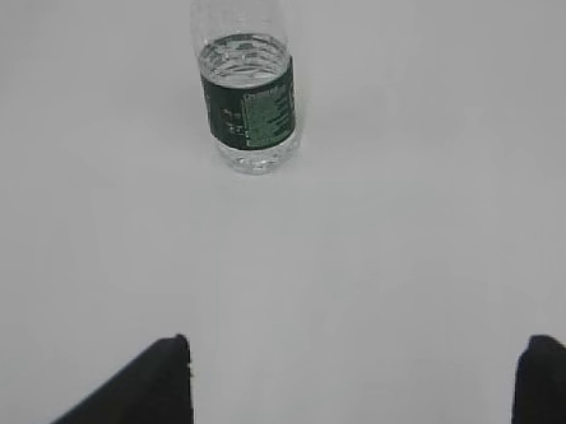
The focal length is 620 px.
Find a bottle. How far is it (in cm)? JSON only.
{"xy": [239, 27], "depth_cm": 37.4}
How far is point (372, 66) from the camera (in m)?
0.533
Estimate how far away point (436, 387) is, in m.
0.358
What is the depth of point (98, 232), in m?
0.418
